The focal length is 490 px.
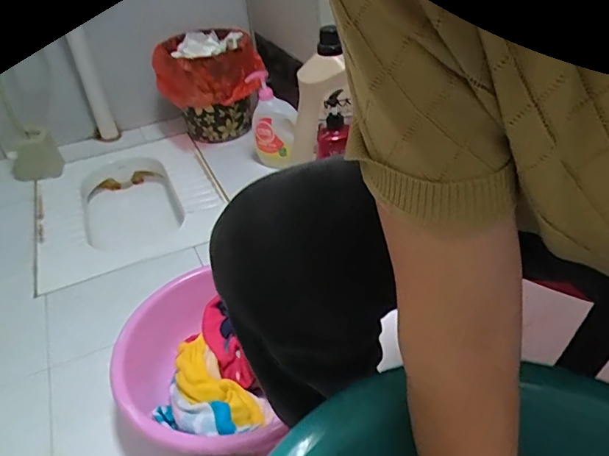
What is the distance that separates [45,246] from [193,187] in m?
0.37

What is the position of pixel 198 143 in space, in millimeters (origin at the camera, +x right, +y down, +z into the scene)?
(-297, -236, 1371)

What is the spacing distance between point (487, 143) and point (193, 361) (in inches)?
22.70

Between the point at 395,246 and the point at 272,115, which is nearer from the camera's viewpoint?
the point at 395,246

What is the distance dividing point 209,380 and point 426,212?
1.702ft

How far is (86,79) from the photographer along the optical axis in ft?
4.06

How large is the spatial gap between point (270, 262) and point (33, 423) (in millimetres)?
704

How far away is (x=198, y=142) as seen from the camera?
1.38 m

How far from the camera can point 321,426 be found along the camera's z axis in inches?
12.86

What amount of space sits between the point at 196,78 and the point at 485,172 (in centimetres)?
113.5

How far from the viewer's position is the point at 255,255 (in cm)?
34.6

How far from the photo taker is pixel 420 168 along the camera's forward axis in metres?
0.23

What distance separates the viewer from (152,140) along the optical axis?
1.47 metres

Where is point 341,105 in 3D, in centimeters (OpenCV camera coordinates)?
(7.3, -24.1, 96.4)

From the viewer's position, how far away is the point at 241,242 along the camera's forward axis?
1.124ft

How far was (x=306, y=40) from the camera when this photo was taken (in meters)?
1.40

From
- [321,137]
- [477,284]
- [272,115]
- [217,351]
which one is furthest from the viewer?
[272,115]

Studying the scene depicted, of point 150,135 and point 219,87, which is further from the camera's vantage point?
point 150,135

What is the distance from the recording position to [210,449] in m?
0.58

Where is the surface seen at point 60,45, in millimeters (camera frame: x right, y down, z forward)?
(-602, -450, 1211)

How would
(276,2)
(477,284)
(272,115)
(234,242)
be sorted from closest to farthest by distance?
(477,284) → (234,242) → (272,115) → (276,2)

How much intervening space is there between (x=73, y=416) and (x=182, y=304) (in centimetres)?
22.2

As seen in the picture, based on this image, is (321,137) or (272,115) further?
(272,115)
